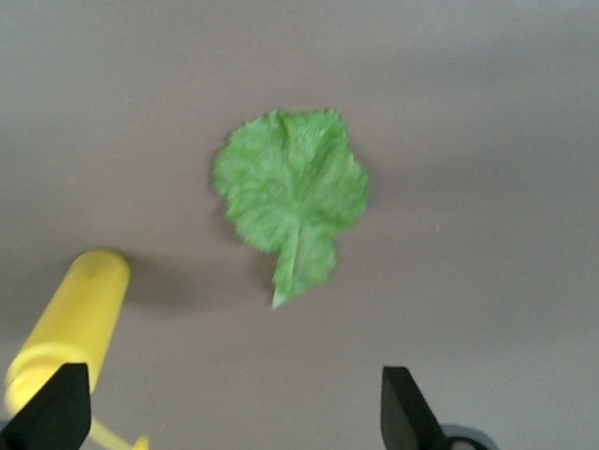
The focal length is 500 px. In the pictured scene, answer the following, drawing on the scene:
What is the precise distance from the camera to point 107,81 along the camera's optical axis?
1.138 feet

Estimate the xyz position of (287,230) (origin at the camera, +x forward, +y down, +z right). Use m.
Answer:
(0.396, 0.004, -0.010)

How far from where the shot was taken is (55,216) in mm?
379

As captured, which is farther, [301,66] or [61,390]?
[301,66]

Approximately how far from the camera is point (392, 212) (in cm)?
42.5

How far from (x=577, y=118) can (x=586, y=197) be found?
74 millimetres

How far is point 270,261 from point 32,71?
233mm

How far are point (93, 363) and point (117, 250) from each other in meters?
0.126

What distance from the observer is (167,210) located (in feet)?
1.287

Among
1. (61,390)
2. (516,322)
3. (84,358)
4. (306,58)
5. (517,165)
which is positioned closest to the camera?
(61,390)

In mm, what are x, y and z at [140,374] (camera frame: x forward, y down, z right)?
(449, 135, -144)

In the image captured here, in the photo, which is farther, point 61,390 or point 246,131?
point 246,131

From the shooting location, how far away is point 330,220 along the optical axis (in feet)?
1.330

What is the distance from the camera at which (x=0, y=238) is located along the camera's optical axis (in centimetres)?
37.9

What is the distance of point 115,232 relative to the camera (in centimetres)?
39.2

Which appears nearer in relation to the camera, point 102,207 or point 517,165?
point 102,207

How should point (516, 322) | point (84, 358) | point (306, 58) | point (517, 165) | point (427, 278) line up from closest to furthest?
point (84, 358) → point (306, 58) → point (517, 165) → point (427, 278) → point (516, 322)

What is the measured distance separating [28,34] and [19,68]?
0.025 meters

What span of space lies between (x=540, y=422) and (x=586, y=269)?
18.3cm

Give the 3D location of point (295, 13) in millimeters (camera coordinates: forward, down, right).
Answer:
(350, -152, -3)

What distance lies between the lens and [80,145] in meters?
0.362

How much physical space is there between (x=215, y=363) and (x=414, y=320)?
187mm

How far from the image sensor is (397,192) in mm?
418
